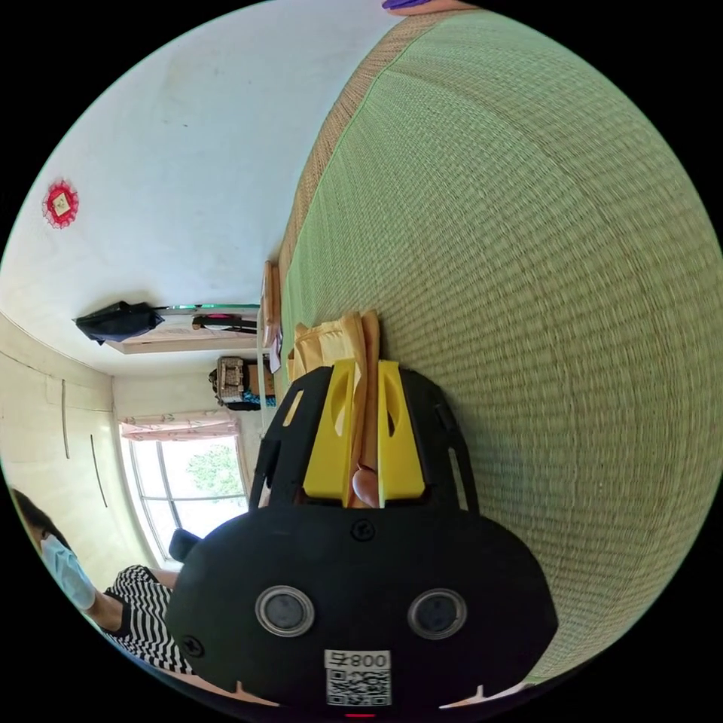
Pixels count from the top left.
<question>Can you measure the point at [244, 473] to the point at [549, 344], in metres? Reply in plain English.</question>
<answer>I'd say 3.73 metres.</answer>
<question>please estimate depth for the point at [233, 275]
In metres, please. Reply in plain English.</question>
<answer>Close to 1.05 metres.</answer>
<question>Find the distance between the point at [549, 344] and the camera. In metres, please. Reply in plain English.</question>
<answer>0.08 metres.</answer>
